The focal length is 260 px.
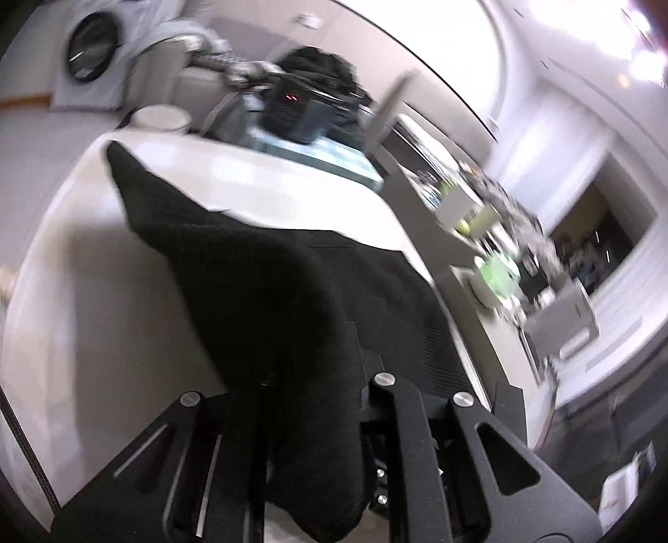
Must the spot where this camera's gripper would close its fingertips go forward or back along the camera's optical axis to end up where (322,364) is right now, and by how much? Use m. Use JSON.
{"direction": "back", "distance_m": 0.052}

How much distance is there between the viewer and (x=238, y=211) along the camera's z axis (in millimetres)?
407

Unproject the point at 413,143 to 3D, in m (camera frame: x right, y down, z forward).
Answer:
(0.868, -1.213, 2.289)

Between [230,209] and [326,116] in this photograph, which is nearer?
[230,209]

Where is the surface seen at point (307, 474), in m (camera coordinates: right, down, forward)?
(-0.005, 0.051, 0.047)

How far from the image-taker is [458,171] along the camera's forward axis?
2.584m

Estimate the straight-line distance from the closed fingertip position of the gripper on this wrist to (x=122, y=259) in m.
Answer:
0.257

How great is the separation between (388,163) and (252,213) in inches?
93.59

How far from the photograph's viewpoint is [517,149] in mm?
2961

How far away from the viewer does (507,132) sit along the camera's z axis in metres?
3.000

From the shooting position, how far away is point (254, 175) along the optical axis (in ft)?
1.607

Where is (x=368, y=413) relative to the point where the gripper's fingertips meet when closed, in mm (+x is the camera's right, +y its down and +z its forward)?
(12, 10, -63)

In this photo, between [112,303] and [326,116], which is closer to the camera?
[112,303]

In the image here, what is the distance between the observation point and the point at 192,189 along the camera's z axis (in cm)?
37.9

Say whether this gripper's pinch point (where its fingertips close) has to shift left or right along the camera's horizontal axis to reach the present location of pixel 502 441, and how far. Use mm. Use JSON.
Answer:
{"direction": "right", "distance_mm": 48}

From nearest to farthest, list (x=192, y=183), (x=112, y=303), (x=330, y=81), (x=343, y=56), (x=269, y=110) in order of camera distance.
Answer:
(x=112, y=303) → (x=192, y=183) → (x=269, y=110) → (x=330, y=81) → (x=343, y=56)

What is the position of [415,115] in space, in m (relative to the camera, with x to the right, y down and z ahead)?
(1.057, -1.791, 2.596)

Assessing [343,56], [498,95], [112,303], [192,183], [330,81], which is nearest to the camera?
[112,303]

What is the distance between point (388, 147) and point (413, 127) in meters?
0.371

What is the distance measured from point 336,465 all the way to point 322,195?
556 mm

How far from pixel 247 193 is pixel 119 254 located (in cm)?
26.8

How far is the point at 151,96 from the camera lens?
1.008m

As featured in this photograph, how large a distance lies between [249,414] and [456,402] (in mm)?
62

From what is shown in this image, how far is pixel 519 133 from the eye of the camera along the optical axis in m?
2.840

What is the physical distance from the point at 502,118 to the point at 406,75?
6.604 ft

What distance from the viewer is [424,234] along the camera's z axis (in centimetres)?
78.7
